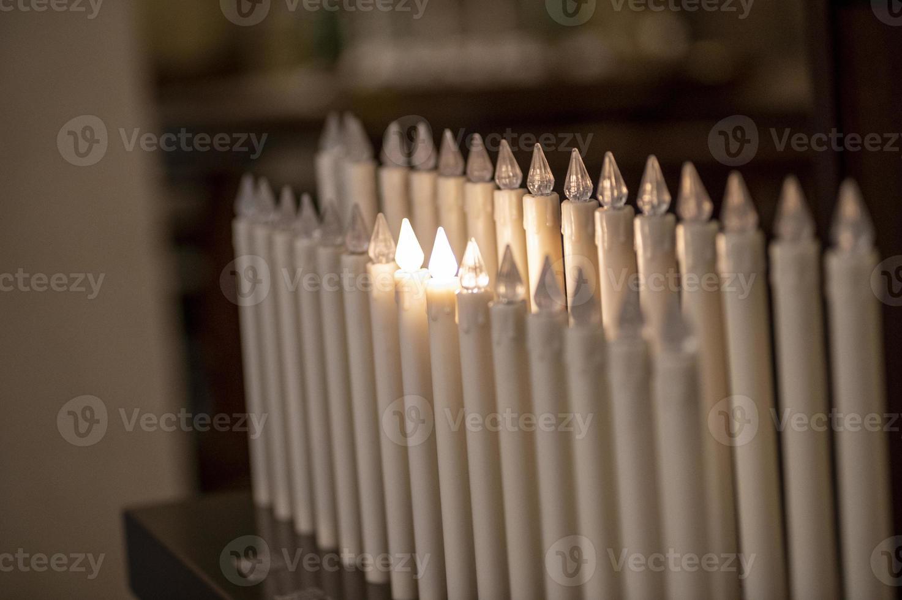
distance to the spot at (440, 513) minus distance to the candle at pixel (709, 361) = 11 cm
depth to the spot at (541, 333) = 76 cm
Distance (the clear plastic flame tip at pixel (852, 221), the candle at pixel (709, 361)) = 10 cm
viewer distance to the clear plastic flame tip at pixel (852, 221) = 69 cm
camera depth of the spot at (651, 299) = 78 cm
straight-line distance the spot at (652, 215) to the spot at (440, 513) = 20 cm
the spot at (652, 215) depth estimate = 78 cm
